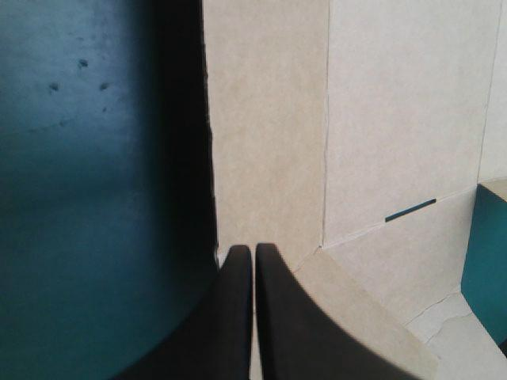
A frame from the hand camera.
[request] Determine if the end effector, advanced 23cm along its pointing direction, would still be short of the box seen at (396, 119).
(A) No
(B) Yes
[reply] (A)
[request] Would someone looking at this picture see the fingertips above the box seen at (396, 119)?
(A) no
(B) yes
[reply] (A)
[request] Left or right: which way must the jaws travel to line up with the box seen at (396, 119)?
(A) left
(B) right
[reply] (B)
